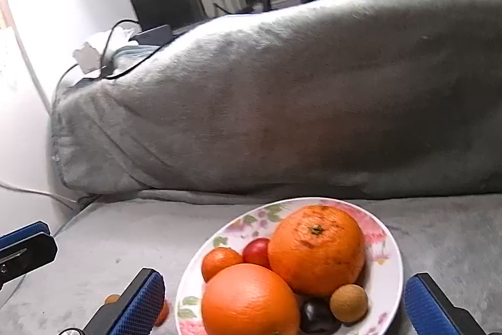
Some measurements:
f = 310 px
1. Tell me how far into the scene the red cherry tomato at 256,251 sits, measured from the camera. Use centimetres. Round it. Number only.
25
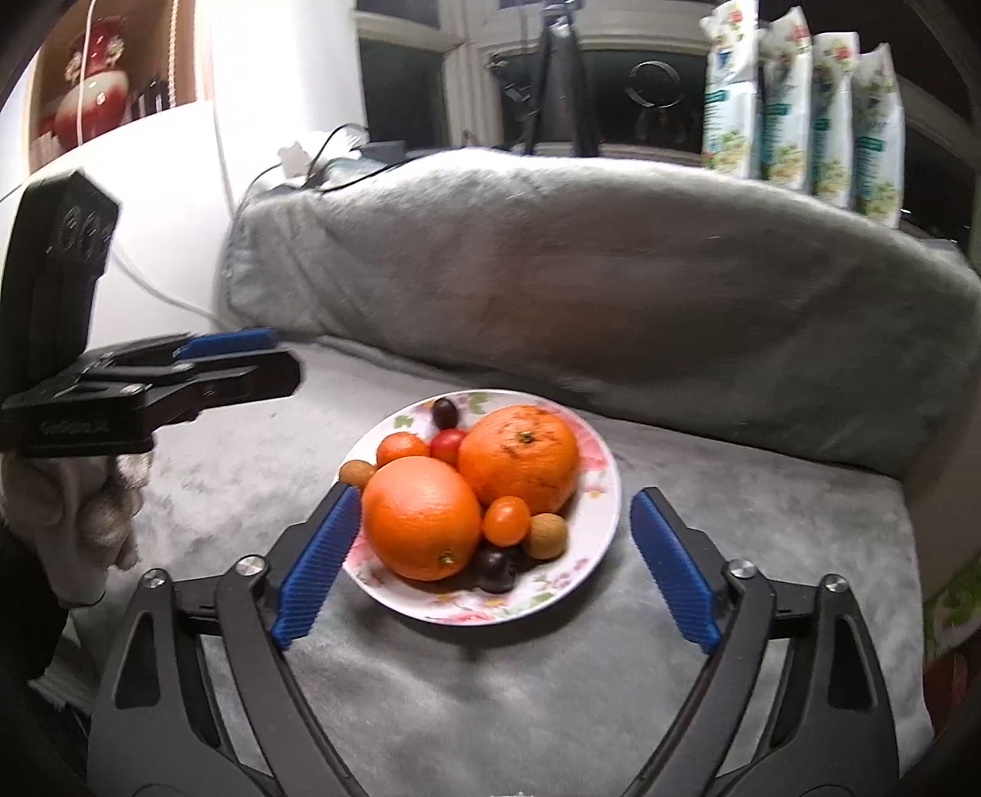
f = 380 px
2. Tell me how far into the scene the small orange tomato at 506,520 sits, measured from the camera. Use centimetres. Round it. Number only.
18
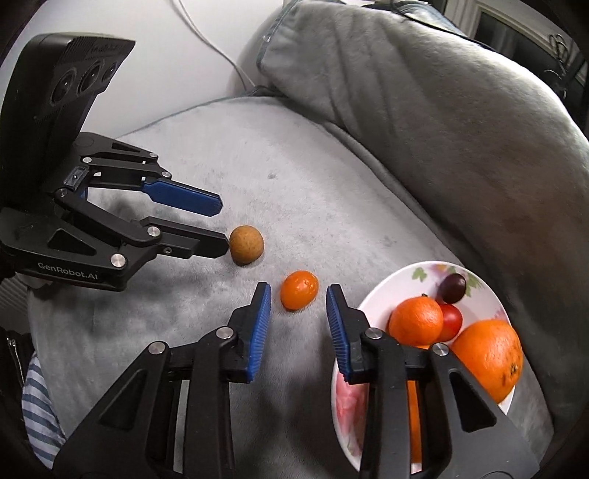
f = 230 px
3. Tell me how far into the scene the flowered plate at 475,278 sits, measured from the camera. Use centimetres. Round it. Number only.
15
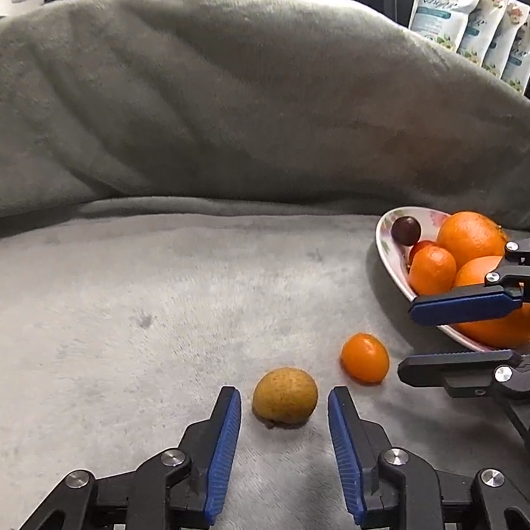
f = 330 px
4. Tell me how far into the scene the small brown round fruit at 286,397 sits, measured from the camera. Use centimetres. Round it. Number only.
14
